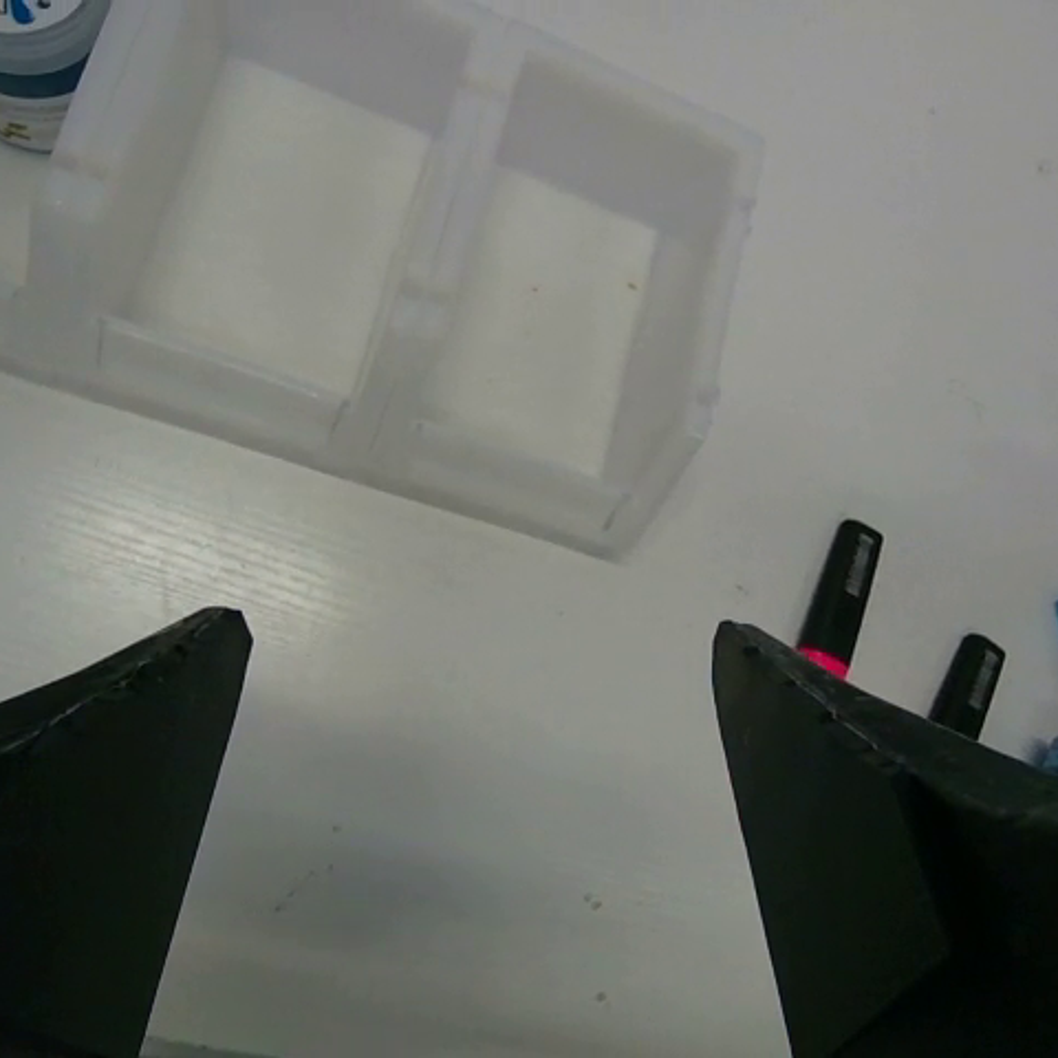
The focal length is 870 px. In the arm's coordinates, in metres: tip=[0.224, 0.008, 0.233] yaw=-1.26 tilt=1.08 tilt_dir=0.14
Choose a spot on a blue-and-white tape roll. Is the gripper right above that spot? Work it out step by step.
Blue-and-white tape roll: at (14, 49)
Spot straight below the gripper: (337, 665)
Error right in the image ≈ -0.125 m
Error up in the image ≈ 0.204 m
Image right, in the arm's axes = (cos(yaw), sin(yaw)) = (cos(-1.26), sin(-1.26)) = (0.306, -0.952)
Image up, in the arm's axes = (-sin(yaw), cos(yaw)) = (0.952, 0.306)
Move = error right · image right + error up · image up = -0.125 · (0.306, -0.952) + 0.204 · (0.952, 0.306) = (0.156, 0.181) m
Goal = tip + move = (0.224, 0.008) + (0.156, 0.181) = (0.380, 0.189) m
Length of the move = √(0.156² + 0.181²) = 0.239 m
Lined up (within 0.02 m)? 0.239 ≥ 0.02, so no
